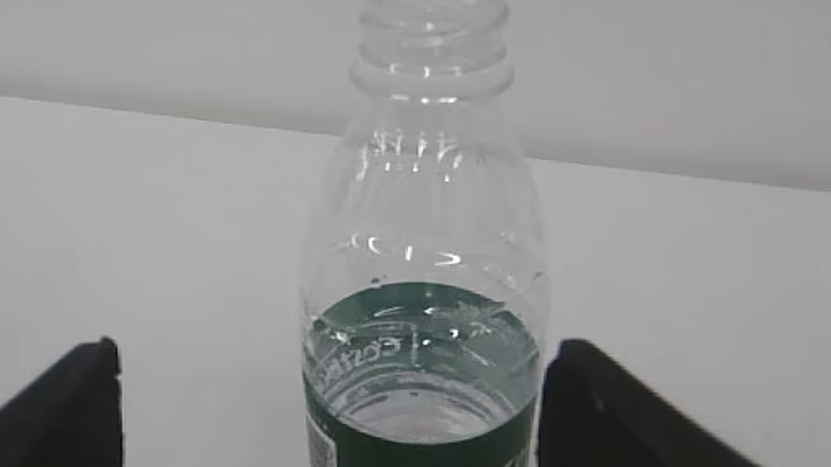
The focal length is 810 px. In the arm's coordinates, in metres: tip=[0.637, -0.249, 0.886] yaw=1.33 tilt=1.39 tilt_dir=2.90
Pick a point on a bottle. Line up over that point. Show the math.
Bottle: pixel (427, 335)
Going straight down, the gripper lands: below the picture
Error right in the picture ≈ 0.023 m
Error up in the picture ≈ 0.048 m
Picture right, in the arm's axes = (cos(yaw), sin(yaw)) = (cos(1.33), sin(1.33)) = (0.238, 0.971)
Picture up, in the arm's axes = (-sin(yaw), cos(yaw)) = (-0.971, 0.238)
Move = error right × picture right + error up × picture up = 0.023 × (0.238, 0.971) + 0.048 × (-0.971, 0.238) = (-0.041, 0.034) m
Target = tip + move = (0.637, -0.249) + (-0.041, 0.034) = (0.596, -0.215) m
Length of the move = √((-0.041)² + 0.034²) = 0.053 m
Lined up before moving (within 0.02 m)? 0.053 ≥ 0.02, so no
